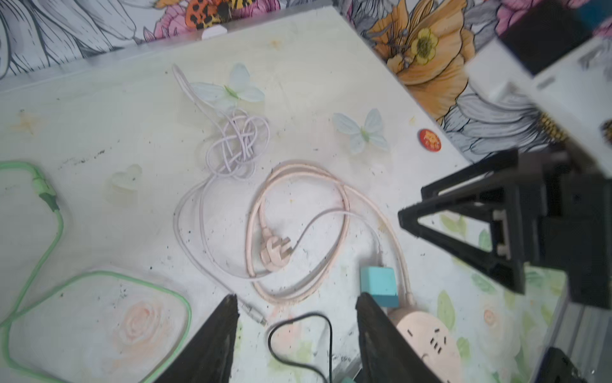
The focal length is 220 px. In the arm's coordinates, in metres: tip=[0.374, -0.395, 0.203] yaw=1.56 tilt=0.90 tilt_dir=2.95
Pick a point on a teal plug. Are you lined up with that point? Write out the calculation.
Teal plug: pixel (379, 285)
Where the gripper would land, going straight down: (262, 295)
Error right in the picture ≈ 0.147 m
Error up in the picture ≈ 0.010 m
Picture right, in the arm's axes = (cos(yaw), sin(yaw)) = (cos(1.56), sin(1.56)) = (0.011, 1.000)
Picture up, in the arm's axes = (-sin(yaw), cos(yaw)) = (-1.000, 0.011)
Move = error right × picture right + error up × picture up = 0.147 × (0.011, 1.000) + 0.010 × (-1.000, 0.011) = (-0.008, 0.147) m
Goal = tip + move = (0.374, -0.395) + (-0.008, 0.147) = (0.366, -0.248) m
Length of the move = √((-0.008)² + 0.147²) = 0.147 m
Lined up (within 0.02 m)? 0.147 ≥ 0.02, so no
